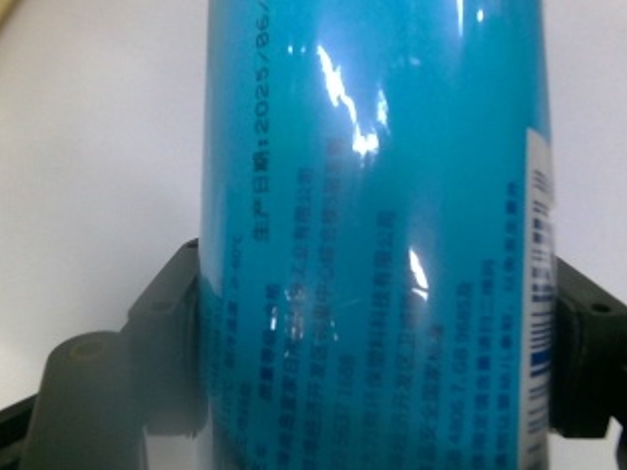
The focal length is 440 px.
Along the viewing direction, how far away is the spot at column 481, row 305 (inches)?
2.4 inches.
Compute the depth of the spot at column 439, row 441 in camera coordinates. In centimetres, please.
6.0 centimetres.
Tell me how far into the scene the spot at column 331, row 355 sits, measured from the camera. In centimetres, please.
6.1 centimetres.
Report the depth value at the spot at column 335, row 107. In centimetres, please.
6.1 centimetres.
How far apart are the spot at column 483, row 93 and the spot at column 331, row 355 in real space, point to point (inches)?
1.7 inches.
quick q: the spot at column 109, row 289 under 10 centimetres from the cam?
No.
